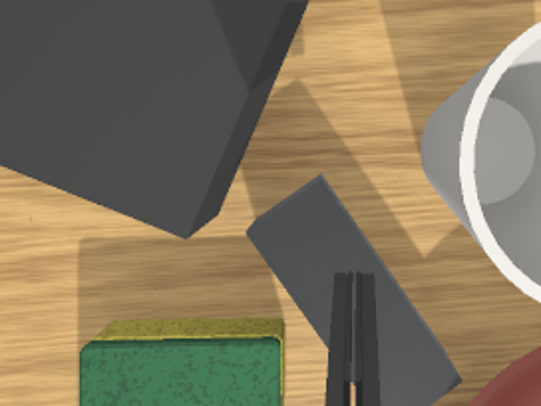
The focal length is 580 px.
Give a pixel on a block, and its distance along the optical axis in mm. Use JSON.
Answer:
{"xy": [307, 271], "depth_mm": 195}

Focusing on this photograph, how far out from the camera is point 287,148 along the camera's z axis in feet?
0.73

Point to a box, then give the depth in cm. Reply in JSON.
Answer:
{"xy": [118, 28], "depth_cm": 16.8}

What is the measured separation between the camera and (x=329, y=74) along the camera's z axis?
21.7 centimetres

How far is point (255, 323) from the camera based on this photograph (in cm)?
22.1

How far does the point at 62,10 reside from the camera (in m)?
0.17

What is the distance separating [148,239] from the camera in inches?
9.05

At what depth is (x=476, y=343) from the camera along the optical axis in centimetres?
22.4

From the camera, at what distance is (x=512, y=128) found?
0.21 meters

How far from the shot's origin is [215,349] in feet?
0.67
